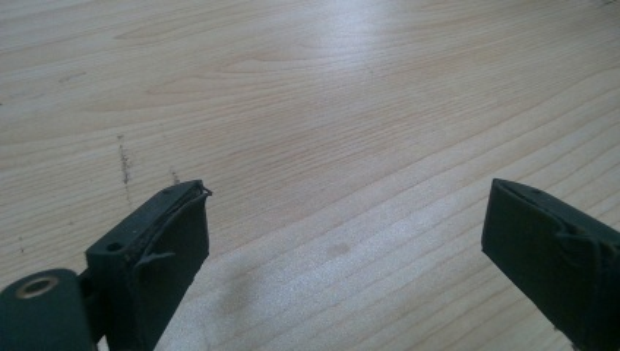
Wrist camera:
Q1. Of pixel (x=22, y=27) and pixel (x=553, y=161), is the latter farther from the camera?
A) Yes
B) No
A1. B

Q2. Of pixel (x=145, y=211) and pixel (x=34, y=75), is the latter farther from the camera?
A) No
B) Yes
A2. B

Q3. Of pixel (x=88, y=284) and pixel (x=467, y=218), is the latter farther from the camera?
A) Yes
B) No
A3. A

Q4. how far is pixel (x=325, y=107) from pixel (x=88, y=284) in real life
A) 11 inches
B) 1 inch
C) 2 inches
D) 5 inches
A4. D

